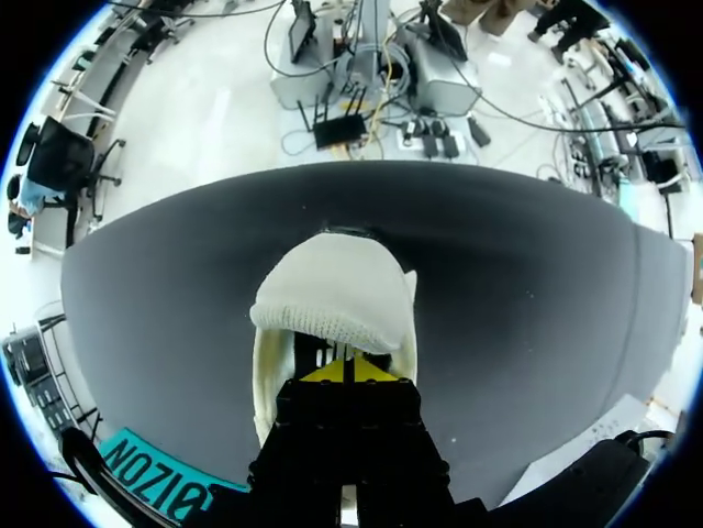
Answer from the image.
- Using depth, how far is pixel (460, 153) from pixel (401, 156)? Use meters. Leave out the unit.
= 0.239
- Using depth, how far is pixel (482, 373) from pixel (229, 430)? Use meters. Leave out the unit.
= 0.274
- Using depth, how far is pixel (457, 202) from pixel (521, 284)? Use meters. Leave out the unit.
= 0.092
- I'd like the distance from the camera to pixel (460, 153). Use meters. Leave out the unit.
= 0.742
